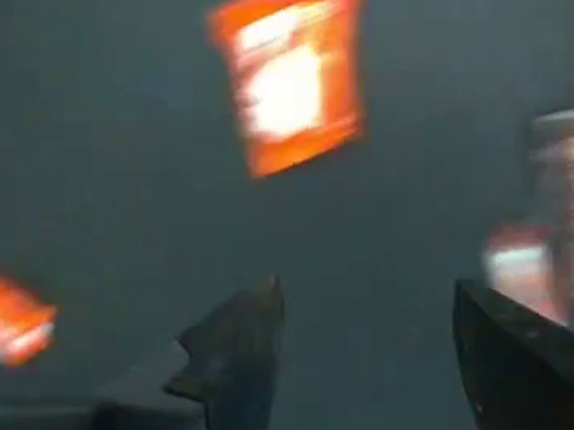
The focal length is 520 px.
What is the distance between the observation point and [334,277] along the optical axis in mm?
273

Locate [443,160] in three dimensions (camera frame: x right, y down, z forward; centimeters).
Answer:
(7.6, -2.6, 24.6)

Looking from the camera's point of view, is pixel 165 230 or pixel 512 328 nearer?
pixel 512 328

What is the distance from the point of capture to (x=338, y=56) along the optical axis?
236 millimetres

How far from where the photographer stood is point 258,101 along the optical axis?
23.9cm

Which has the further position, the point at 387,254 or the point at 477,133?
the point at 387,254

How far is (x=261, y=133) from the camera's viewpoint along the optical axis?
0.249 meters

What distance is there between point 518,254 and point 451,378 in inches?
3.09

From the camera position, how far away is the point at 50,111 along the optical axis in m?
0.280

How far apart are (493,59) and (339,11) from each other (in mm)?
74

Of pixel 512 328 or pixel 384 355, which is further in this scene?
pixel 384 355

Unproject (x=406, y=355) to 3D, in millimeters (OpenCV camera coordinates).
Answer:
(65, 76, 277)

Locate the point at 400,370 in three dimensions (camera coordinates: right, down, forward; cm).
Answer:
(6.2, 8.4, 28.0)

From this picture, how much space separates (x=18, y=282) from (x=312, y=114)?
0.202 m

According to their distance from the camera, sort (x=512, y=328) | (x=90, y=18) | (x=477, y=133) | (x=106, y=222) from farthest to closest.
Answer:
(x=106, y=222) > (x=90, y=18) > (x=477, y=133) > (x=512, y=328)

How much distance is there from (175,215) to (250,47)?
9.9 centimetres

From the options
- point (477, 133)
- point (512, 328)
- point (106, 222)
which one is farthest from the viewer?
point (106, 222)

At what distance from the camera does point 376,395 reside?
0.941 feet

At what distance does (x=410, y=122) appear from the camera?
0.804 ft

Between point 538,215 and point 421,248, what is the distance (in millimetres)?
59

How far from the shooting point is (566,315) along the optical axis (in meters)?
0.252

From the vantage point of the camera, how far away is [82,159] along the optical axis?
0.283m

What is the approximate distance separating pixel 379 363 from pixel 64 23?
240 millimetres
